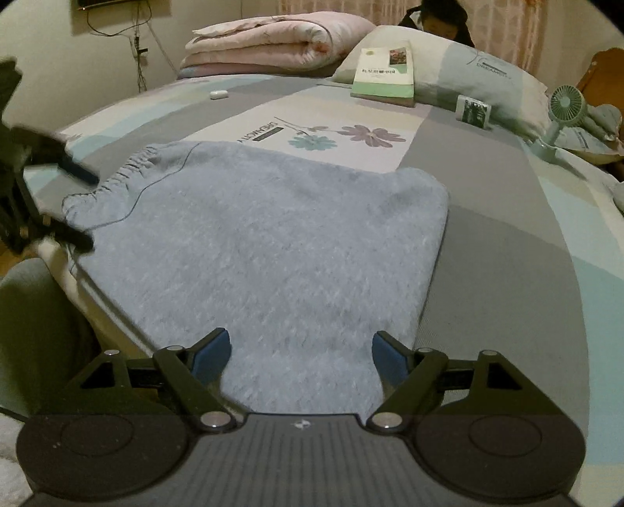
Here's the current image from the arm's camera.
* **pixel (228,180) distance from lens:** 0.257 m
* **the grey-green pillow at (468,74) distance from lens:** 0.560 m
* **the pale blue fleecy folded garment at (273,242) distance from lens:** 0.208 m
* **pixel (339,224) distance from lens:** 0.228 m
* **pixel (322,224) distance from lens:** 0.226 m
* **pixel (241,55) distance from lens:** 0.970 m
